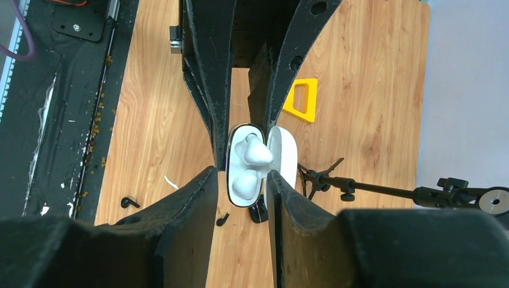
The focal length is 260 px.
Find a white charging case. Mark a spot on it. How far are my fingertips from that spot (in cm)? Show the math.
Where the fingertips would meet: at (241, 173), depth ≈ 14.9 cm
White charging case: at (281, 145), depth ≈ 14.5 cm
Forward = object depth − fingertip depth = 14.5 − 14.9 = -0.4 cm
Right of the fingertips ≈ 2.3 cm
Down from the fingertips ≈ -1.6 cm
Straight-line distance = √(forward² + right² + down²) = √((-0.4)² + 2.3² + (-1.6)²) = 2.8 cm
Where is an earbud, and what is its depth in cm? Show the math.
Pixel: (253, 152)
Edge pixels: (245, 161), (264, 144)
Size in pixels = √((264 − 245)² + (161 − 144)²) = 25 px
True size ≈ 1.4 cm
Distance = focal length × true size / size in pixels = 260 × 1.4 / 25 = 14.6 cm
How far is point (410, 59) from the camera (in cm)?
66.8
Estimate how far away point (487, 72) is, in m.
0.548
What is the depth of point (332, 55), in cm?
59.1
